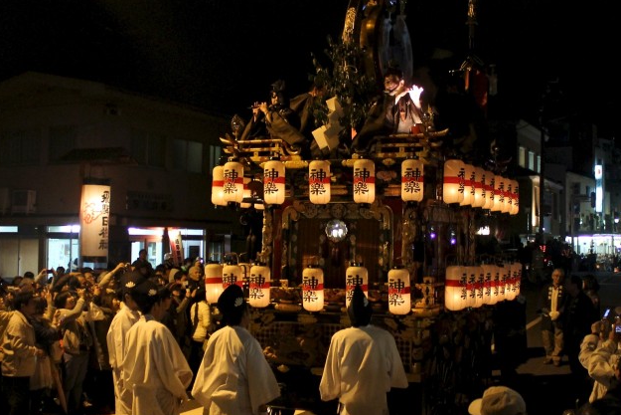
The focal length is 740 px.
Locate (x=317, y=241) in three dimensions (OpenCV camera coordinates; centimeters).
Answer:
(10, 48, 1066)

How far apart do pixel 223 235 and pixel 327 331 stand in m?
21.1

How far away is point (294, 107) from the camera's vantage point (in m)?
11.0

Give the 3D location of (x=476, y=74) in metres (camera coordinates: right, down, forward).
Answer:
(2.97, -2.38, 13.12)

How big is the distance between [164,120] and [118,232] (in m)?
4.57

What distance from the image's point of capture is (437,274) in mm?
10589

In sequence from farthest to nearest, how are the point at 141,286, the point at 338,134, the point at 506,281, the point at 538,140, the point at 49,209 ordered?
1. the point at 538,140
2. the point at 49,209
3. the point at 506,281
4. the point at 338,134
5. the point at 141,286

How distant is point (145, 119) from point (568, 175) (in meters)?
33.1

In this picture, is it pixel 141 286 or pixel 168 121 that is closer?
pixel 141 286

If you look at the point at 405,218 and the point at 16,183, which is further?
the point at 16,183

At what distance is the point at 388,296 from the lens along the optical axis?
9605 millimetres

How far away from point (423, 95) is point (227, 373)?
239 inches

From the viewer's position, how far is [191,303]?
1286cm

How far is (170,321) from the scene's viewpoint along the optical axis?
12.5 m

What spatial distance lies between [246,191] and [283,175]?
899 mm

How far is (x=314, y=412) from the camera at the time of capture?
10172 mm

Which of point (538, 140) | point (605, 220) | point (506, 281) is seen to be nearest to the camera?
point (506, 281)

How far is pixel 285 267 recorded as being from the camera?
1067 cm

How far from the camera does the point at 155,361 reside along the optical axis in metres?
7.30

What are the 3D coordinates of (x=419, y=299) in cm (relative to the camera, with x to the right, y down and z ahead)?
(145, 121, 981)

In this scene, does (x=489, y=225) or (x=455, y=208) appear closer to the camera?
(x=455, y=208)

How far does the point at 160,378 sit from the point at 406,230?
13.3 feet

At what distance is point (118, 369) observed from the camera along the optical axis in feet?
25.7
